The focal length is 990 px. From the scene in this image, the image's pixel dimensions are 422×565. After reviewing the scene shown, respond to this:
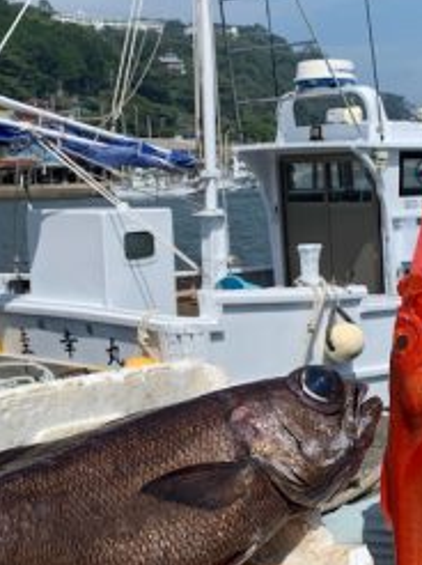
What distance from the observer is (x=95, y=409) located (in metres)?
2.71

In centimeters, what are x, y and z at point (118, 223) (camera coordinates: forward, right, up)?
(1398, -129, 80)

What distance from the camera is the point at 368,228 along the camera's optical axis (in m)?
15.3

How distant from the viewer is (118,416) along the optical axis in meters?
2.73

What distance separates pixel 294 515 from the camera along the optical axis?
2385 millimetres

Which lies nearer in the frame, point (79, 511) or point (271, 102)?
point (79, 511)

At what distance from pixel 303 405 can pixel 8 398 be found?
2.44 ft

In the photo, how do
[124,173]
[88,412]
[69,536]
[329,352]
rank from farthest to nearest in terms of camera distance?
[124,173] → [329,352] → [88,412] → [69,536]

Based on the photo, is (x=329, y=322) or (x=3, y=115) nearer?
(x=329, y=322)

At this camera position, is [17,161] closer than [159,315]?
No

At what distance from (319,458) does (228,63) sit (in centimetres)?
1461

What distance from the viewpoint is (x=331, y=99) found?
50.9 ft

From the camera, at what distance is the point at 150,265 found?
14202 mm

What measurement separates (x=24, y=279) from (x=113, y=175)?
213 cm

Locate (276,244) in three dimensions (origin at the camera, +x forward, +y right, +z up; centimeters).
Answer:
(1625, 108, 61)

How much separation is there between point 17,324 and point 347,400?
12.8 meters

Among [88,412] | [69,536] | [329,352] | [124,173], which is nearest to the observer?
[69,536]

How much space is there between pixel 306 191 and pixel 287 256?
45.1 inches

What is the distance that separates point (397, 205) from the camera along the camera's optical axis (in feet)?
48.3

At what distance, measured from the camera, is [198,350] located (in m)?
12.8

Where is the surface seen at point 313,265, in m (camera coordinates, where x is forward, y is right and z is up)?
(12.99, 1.34, 0.22)

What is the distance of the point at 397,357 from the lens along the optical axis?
243cm

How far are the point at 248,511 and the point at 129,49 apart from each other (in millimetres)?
14282
